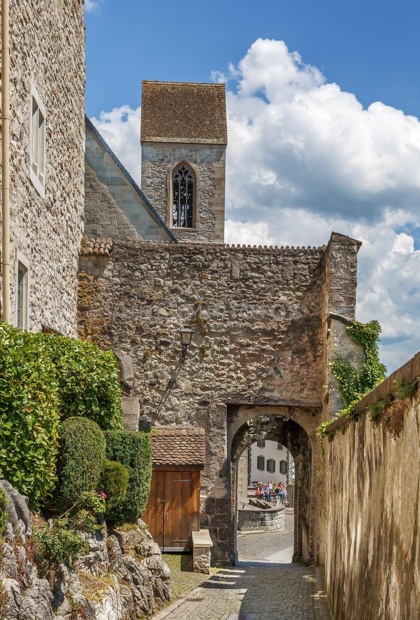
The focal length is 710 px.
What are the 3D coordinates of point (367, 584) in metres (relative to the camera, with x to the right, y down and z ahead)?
(1.27, 2.22, 5.78)

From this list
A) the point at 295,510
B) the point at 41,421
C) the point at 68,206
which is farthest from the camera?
the point at 295,510

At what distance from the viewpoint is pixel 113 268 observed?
1423 centimetres

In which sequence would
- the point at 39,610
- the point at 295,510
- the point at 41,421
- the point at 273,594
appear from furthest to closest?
the point at 295,510
the point at 273,594
the point at 41,421
the point at 39,610

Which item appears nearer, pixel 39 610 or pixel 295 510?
pixel 39 610

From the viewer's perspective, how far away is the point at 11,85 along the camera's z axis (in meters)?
8.96

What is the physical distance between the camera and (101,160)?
15586 mm

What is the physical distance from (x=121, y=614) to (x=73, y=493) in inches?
56.0

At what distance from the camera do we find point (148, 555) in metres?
9.08

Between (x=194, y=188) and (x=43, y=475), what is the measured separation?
24867 mm

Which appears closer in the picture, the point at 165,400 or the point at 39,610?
the point at 39,610

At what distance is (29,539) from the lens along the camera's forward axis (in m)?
5.98

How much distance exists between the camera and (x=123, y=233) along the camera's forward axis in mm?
15812

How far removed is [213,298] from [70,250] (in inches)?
118

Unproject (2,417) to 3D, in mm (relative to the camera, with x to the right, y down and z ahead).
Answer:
(-1749, 902, 6012)

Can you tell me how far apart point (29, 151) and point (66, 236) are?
10.2 ft

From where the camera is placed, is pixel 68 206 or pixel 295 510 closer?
pixel 68 206

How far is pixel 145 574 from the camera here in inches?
345

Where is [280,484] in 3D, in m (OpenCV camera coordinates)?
(4.16, 10.35, 42.31)

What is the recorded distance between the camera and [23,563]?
18.4 ft

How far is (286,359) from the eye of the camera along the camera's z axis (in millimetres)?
14273

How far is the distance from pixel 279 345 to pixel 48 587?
9001mm

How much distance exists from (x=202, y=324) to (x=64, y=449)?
286 inches
